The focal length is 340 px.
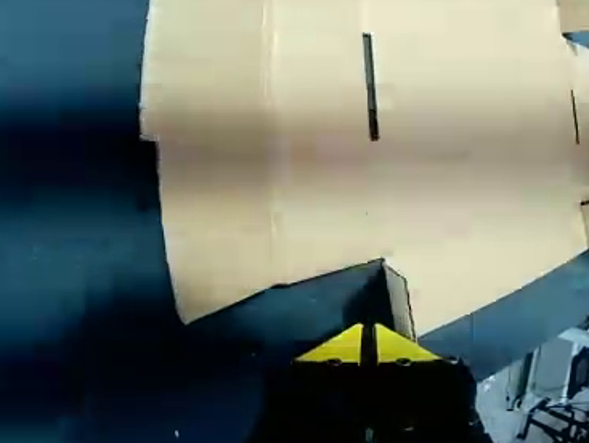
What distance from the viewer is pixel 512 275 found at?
16.0 centimetres

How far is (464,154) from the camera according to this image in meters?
0.141

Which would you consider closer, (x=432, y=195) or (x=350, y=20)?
(x=350, y=20)

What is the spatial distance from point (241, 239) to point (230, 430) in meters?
0.078

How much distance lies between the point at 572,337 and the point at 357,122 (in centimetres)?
160.7

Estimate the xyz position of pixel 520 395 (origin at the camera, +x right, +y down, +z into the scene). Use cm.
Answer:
(124.8, 106.8, 146.6)

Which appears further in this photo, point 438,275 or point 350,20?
point 438,275

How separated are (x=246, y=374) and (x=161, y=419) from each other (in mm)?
40

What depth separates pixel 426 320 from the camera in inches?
5.49

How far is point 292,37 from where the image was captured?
107mm

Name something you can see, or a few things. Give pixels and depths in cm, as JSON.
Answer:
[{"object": "box", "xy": [384, 116], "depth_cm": 12.4}]

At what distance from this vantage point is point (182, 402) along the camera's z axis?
10.9 centimetres

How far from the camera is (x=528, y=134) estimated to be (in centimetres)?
15.8

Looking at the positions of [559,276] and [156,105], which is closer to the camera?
[156,105]

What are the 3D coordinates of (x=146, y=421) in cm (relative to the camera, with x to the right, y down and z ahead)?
(-6.1, 7.5, 10.5)

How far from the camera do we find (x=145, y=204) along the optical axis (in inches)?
3.95

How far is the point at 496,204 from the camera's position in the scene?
0.152m

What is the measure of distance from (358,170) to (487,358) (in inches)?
5.61
